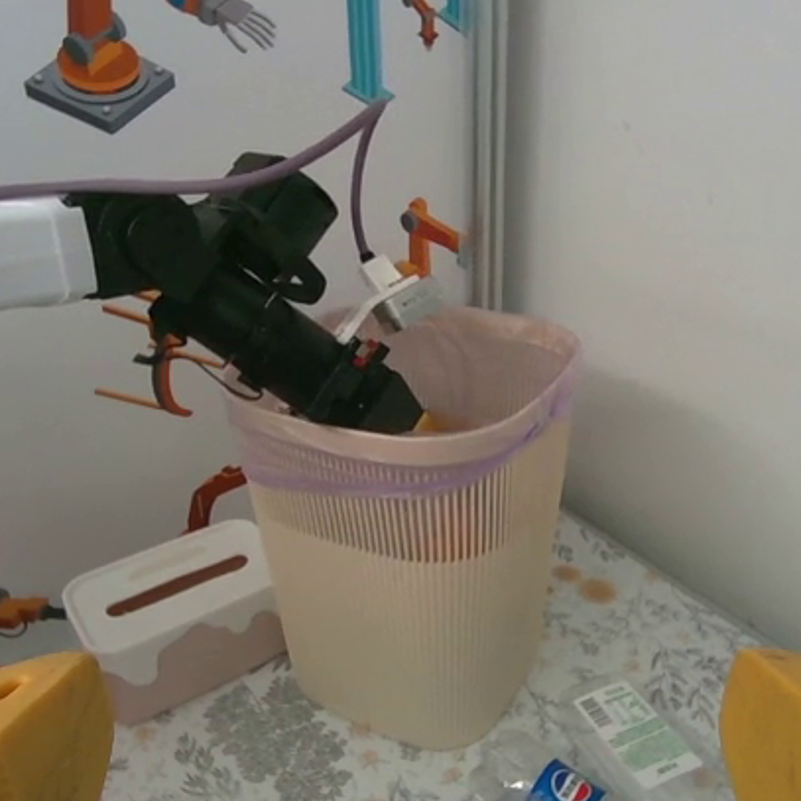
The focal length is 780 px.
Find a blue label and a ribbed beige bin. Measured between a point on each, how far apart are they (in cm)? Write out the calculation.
Blue label: pixel (573, 798), depth ≈ 52.1 cm
Ribbed beige bin: pixel (406, 542), depth ≈ 52.5 cm
Gap across the image ≈ 20.7 cm
Depth gap = 52.5 - 52.1 = 0.4 cm
Straight-line distance = √(gap across the image² + depth gap²) = √(20.7² + 0.4²) = 20.7 cm
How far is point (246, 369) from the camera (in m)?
0.49
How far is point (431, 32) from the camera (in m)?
0.81
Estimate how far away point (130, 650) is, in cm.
63.0
